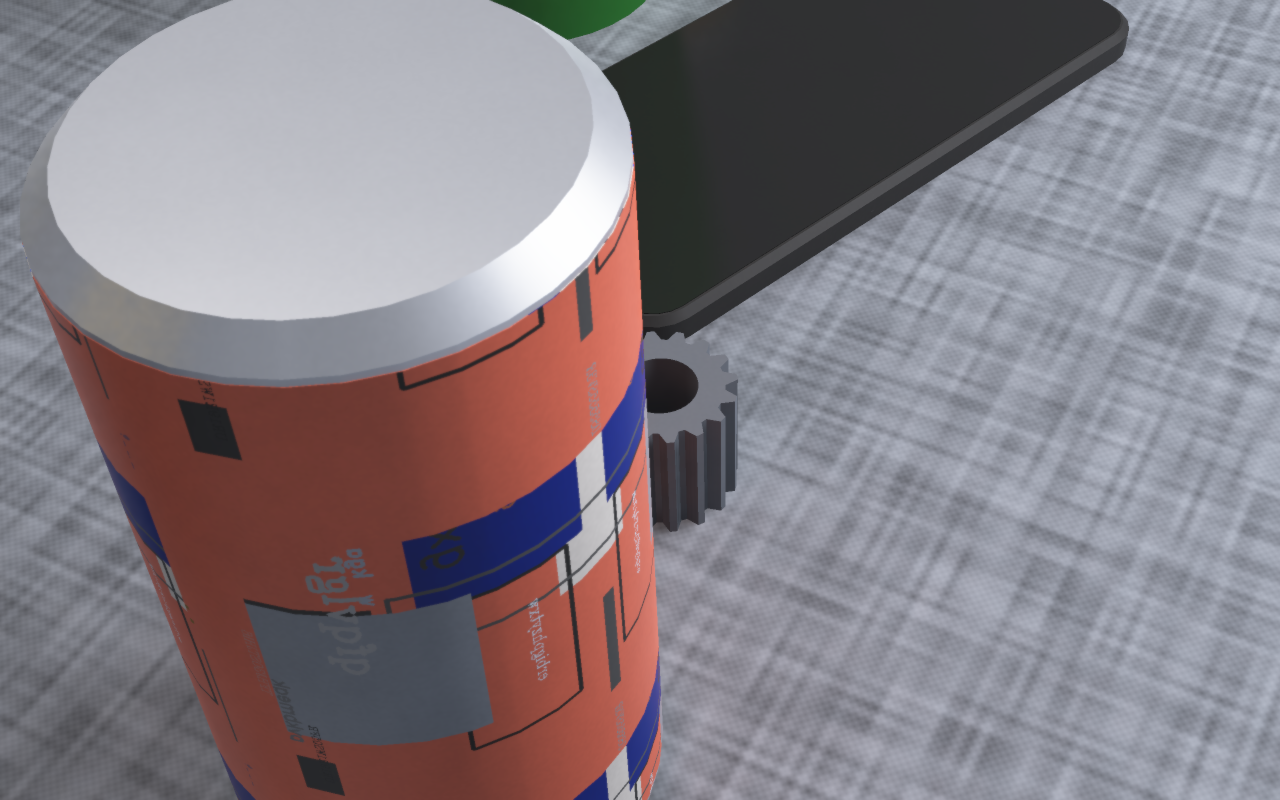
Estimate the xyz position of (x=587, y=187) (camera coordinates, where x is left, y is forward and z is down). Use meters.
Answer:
(0.005, 0.180, -0.022)

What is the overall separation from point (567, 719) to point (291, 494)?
61 mm

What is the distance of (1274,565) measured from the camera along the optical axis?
11.55 inches

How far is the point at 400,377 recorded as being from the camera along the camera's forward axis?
0.552 ft

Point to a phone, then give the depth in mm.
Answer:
[823, 125], 367 mm

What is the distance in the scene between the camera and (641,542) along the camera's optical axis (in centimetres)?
22.3

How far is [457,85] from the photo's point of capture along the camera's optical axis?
0.626 feet

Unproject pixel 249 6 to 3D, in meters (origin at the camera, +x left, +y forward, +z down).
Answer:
(0.045, 0.203, -0.046)

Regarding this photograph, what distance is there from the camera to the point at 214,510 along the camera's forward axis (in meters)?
0.18

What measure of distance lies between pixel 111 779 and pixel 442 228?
0.14 m

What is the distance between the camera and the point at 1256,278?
34.2 cm

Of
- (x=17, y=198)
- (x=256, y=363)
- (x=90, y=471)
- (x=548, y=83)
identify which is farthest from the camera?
(x=17, y=198)

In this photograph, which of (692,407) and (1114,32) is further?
(1114,32)

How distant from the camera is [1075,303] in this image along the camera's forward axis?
0.34m

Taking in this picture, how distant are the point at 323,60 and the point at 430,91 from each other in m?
0.01

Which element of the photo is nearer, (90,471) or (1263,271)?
(90,471)

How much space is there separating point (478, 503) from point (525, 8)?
233 mm

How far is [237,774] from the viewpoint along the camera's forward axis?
0.783ft
